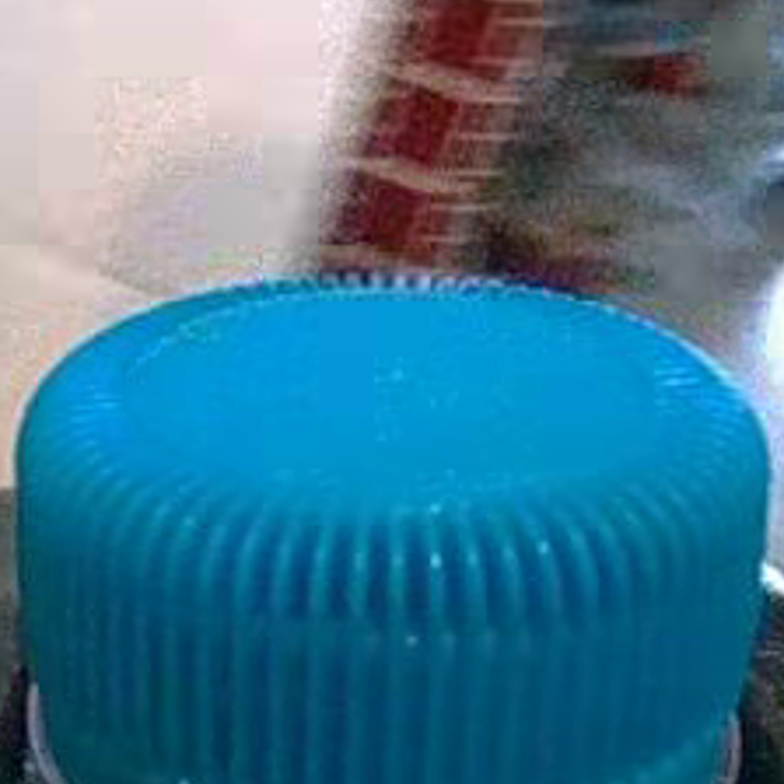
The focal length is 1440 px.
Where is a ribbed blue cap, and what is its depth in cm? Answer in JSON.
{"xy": [390, 575], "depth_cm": 5.6}
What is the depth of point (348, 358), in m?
0.071
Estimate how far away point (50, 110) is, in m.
0.692
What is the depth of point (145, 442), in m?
0.063
